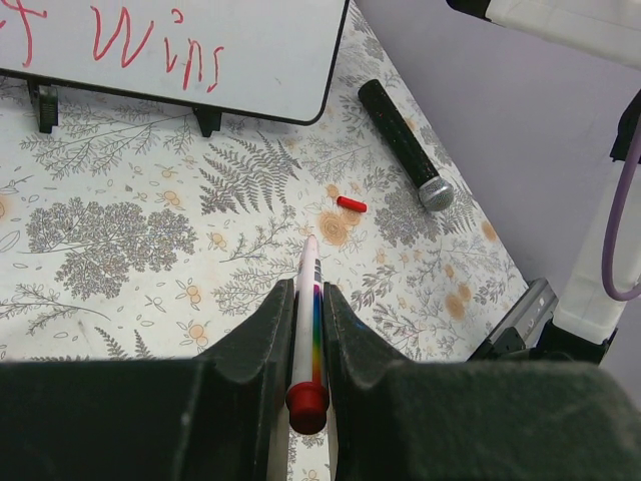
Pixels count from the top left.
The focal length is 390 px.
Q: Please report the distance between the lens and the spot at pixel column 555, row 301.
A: approx. 74.6 cm
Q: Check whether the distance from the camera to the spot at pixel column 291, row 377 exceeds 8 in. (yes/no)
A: no
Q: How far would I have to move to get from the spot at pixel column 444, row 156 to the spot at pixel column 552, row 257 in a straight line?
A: approx. 27.2 cm
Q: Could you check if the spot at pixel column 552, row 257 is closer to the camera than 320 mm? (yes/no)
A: no
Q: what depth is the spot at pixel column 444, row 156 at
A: approx. 72.4 cm
